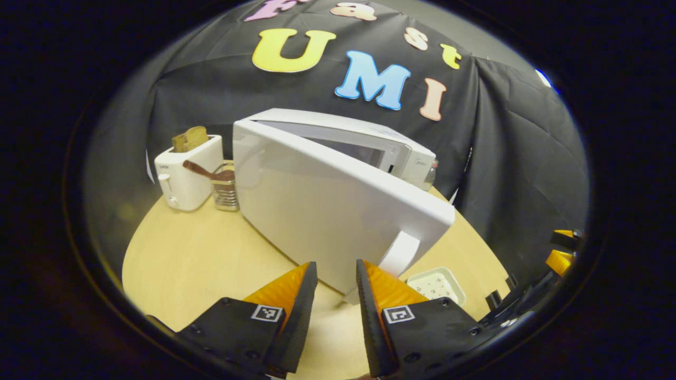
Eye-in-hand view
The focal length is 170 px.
Query: Looking at this photo, what's the depth of the spot at pixel x=370, y=214?
Result: About 6.1 in.
Query: Estimate how far from the lens the spot at pixel x=394, y=209 is.
Result: About 5.4 in.
Query: Give an estimate of the distance between the spot at pixel x=335, y=183 and the spot at pixel x=399, y=249.
Result: 3.6 in or so.
